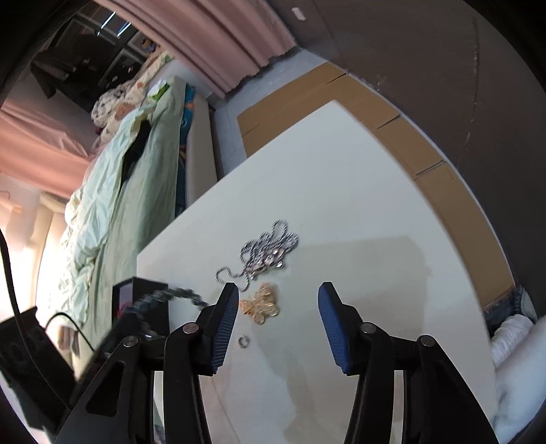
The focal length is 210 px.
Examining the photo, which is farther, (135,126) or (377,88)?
(377,88)

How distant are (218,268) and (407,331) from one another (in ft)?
0.652

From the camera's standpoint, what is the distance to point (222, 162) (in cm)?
106.6

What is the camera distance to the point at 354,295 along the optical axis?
0.149m

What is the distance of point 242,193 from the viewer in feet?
0.809

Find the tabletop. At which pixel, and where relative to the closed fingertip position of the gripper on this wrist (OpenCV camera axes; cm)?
(341,190), offset (5.7, -7.6, 4.9)

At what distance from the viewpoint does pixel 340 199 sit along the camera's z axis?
0.582ft

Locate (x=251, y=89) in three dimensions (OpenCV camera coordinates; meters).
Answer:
(-0.168, -1.009, 1.206)

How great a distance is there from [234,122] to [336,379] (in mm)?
1343

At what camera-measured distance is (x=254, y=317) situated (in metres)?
0.191

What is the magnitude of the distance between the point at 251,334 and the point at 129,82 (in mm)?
2389

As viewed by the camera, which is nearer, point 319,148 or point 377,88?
point 319,148

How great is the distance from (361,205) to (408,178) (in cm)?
4.8

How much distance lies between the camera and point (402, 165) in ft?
1.880

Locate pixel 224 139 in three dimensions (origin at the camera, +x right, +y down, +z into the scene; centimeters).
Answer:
(-30.5, -57.0, 114.2)

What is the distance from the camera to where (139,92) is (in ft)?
3.510

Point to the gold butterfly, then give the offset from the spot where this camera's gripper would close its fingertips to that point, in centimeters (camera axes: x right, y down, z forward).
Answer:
(261,304), offset (-1.5, 2.9, 6.2)

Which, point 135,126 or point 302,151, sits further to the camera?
point 135,126

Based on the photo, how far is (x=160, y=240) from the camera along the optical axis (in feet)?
1.072
